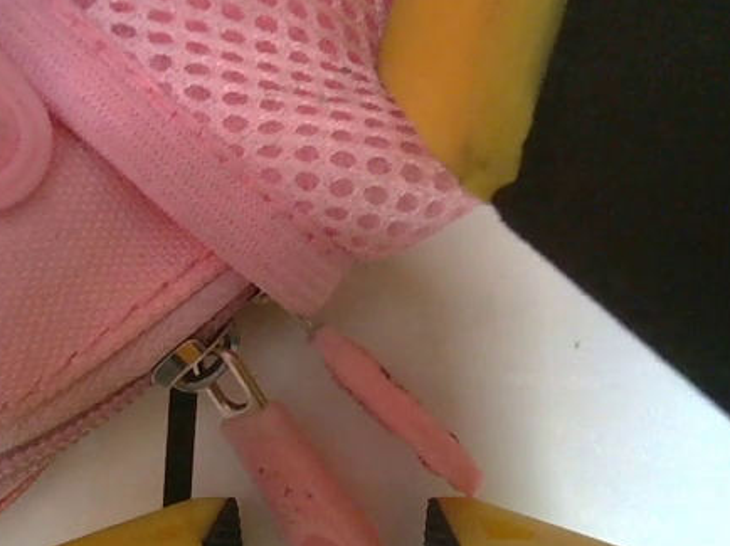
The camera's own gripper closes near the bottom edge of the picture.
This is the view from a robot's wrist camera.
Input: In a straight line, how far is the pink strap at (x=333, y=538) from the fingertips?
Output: 7 mm
